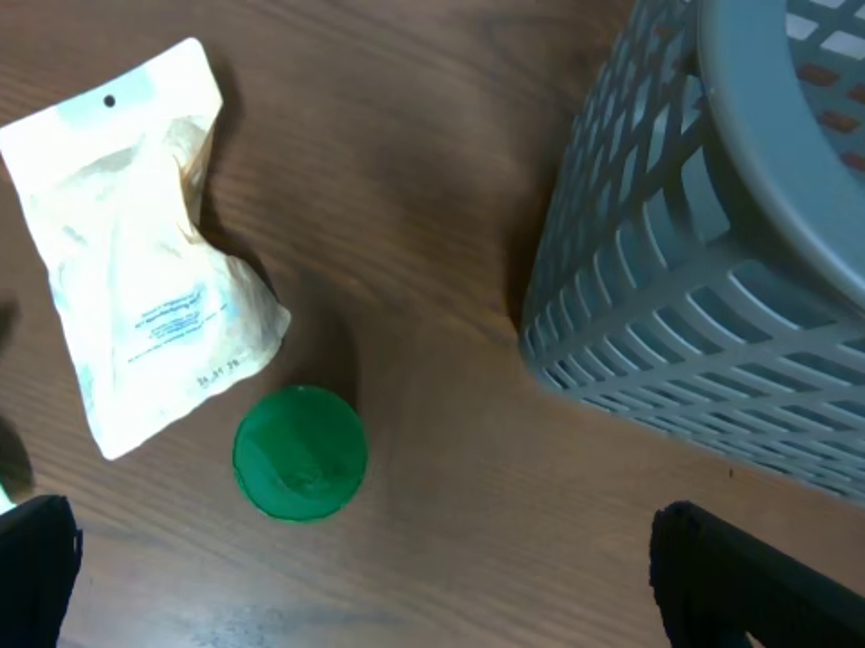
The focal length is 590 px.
Would the right arm have the shorter reach to the crinkled cream paper pouch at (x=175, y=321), if arms stood at the photo's left and right edges?
No
Is a rightward sweep from the image centre the one that risks meeting the green plastic lid?
No
In standard image coordinates, where y grows downward, which of the crinkled cream paper pouch or the green plastic lid has the smaller y value?
The crinkled cream paper pouch
If you convert top-origin pixel y to y-up coordinates using y' = height - y, which has the smaller y', the crinkled cream paper pouch or the green plastic lid?
The green plastic lid
